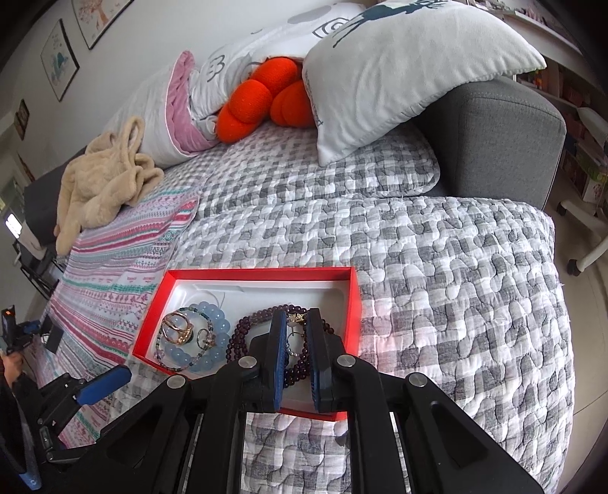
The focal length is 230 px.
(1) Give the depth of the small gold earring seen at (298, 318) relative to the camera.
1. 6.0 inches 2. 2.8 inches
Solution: 1. 6.0 inches
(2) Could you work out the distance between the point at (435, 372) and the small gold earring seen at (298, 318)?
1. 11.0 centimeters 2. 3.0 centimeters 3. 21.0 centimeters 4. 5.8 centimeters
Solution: 1. 11.0 centimeters
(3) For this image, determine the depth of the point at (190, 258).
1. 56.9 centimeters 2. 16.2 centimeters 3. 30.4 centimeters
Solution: 3. 30.4 centimeters
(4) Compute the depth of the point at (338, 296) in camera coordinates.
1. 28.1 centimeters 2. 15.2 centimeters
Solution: 2. 15.2 centimeters
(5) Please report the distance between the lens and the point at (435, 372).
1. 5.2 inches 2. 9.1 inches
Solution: 1. 5.2 inches
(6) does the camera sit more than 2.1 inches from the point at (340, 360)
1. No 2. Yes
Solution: 2. Yes
